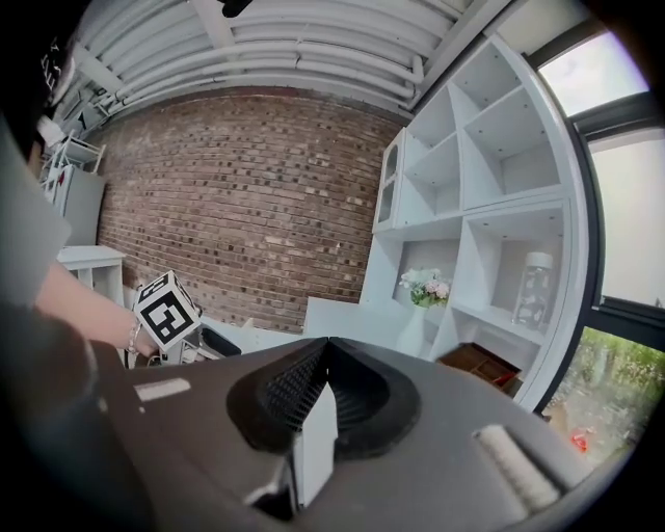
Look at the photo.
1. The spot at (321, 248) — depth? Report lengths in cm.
I'd say 112.7 centimetres.
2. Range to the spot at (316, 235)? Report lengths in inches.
It's about 43.8 inches away.
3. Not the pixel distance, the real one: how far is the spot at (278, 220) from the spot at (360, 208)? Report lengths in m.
About 0.605 metres apart.
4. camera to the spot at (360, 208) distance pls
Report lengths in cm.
Its depth is about 113.3 centimetres.
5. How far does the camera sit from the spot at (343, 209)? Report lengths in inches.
Around 44.1 inches.
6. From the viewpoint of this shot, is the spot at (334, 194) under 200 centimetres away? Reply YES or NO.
YES
